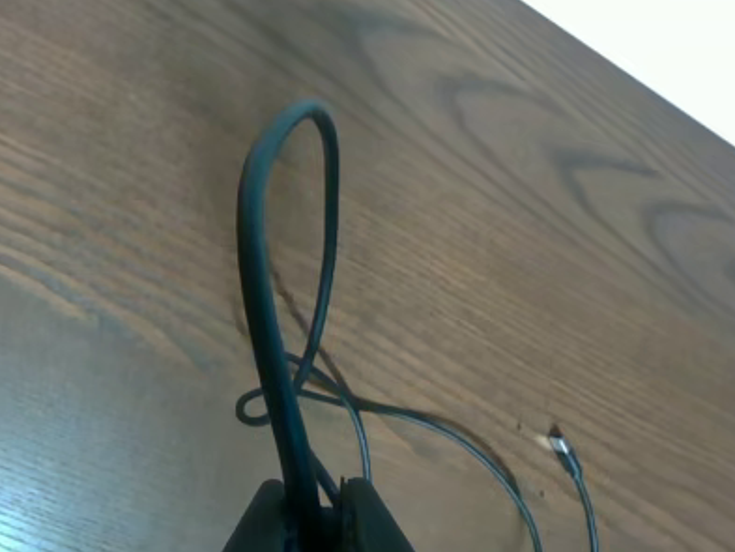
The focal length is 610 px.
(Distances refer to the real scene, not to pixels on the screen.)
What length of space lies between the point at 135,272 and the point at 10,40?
0.492 ft

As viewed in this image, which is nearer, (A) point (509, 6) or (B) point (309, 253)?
(B) point (309, 253)

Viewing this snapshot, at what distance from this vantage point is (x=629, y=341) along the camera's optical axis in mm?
494

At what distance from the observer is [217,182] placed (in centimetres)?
37.5

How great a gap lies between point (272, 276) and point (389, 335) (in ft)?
0.296

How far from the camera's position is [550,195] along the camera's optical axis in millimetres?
477

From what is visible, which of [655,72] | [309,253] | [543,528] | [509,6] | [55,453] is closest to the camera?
[55,453]

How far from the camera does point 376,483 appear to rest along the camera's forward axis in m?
0.397

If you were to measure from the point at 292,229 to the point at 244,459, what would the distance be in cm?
14.7

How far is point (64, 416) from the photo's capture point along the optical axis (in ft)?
1.066

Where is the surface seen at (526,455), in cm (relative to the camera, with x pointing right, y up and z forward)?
(11.4, -13.0, 44.5)

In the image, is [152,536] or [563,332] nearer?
[152,536]

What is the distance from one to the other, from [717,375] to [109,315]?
1.584 ft

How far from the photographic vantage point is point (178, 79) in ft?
1.219

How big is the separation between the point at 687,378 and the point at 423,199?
27.3 cm

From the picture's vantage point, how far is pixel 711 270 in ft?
1.763

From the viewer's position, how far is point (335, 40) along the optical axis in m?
0.418

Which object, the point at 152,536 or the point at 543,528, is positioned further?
the point at 543,528

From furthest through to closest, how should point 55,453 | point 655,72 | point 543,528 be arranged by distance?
point 655,72 > point 543,528 > point 55,453

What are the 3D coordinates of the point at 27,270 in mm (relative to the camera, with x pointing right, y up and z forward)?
(-191, 3, 325)

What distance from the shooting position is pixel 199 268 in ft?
1.196

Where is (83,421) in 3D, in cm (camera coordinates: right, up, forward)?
(-16.1, -8.3, 32.9)

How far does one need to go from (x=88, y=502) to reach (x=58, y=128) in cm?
21.5
